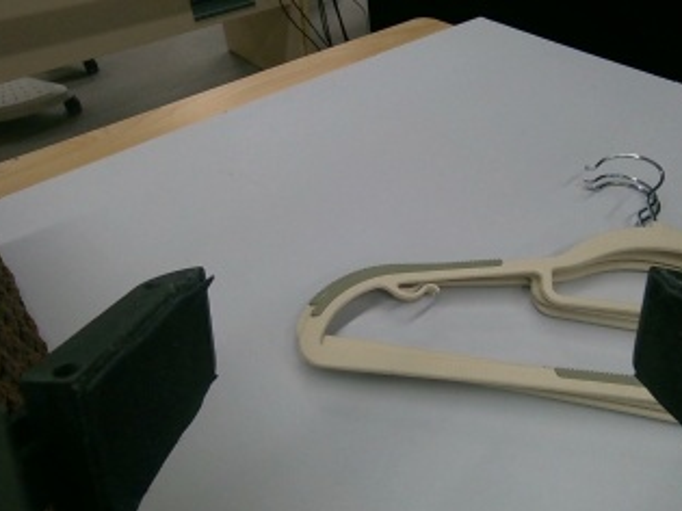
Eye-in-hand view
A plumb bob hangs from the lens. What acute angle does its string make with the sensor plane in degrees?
approximately 45°
